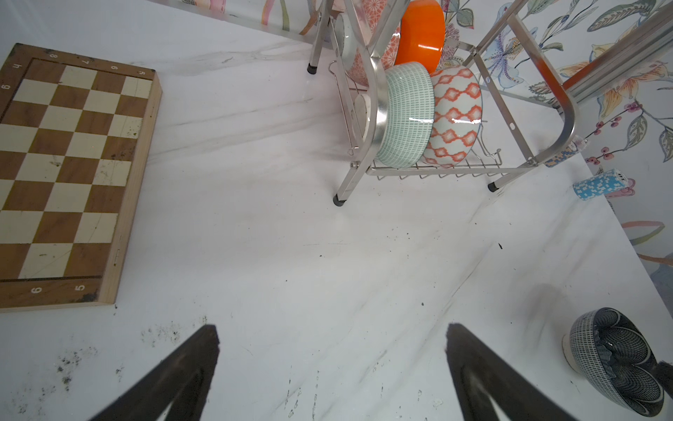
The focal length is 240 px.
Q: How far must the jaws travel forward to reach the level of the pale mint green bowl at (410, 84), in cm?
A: Approx. 19.6 cm.
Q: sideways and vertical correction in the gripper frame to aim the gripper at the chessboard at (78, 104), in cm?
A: 25.6 cm left; 6.6 cm up.
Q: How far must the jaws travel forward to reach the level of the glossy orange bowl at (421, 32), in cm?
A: Approx. 29.0 cm.
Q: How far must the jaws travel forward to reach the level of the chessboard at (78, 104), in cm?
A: Approx. 19.1 cm.
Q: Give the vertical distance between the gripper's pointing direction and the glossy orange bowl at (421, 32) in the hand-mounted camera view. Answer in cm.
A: 13.5 cm up.
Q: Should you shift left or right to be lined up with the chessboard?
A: Left.
